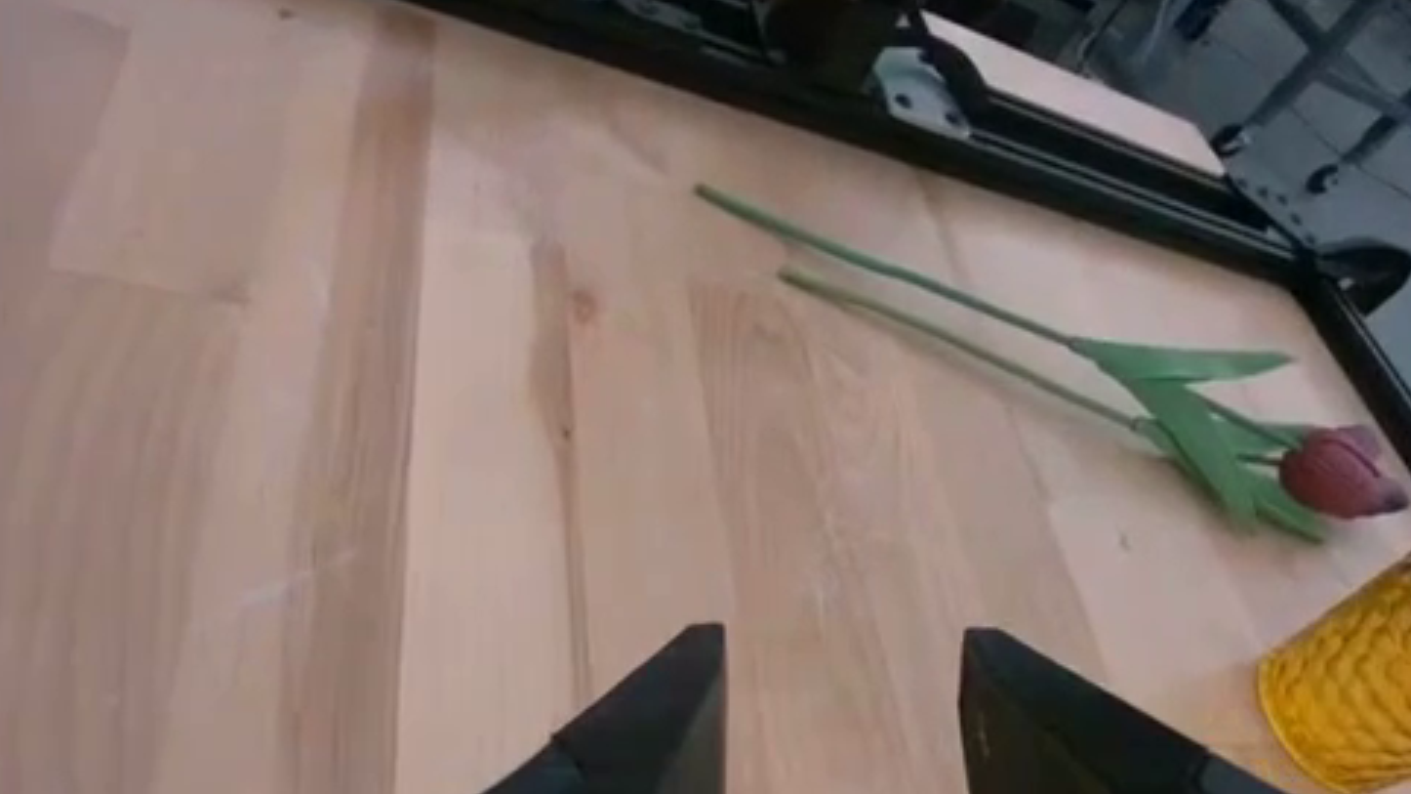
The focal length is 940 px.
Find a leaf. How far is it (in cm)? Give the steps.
Location: (1184, 420)
Edge pixels: (1140, 382), (1254, 496)
Apparent span = sqrt((1254 - 1140)^2 + (496 - 382)^2) = 161 px
Actual span ≈ 7.4 cm
Depth = focal length * actual span / apparent span = 940 * 7.4 / 161 = 43.2 cm
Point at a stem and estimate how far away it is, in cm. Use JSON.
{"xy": [794, 279], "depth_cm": 37.7}
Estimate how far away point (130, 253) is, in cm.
25.3
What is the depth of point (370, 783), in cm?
20.4
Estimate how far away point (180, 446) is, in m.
0.229
